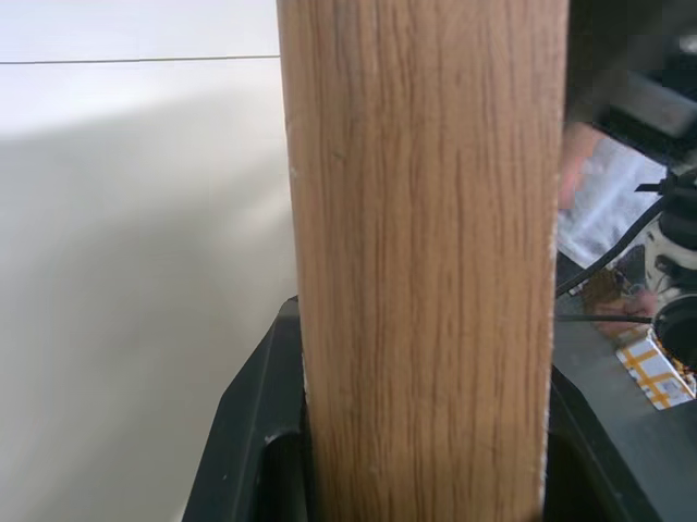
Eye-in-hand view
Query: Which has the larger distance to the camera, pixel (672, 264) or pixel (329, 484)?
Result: pixel (672, 264)
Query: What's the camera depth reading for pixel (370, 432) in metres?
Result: 0.057
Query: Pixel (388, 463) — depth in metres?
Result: 0.058
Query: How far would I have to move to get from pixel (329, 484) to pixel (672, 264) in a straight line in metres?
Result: 0.329
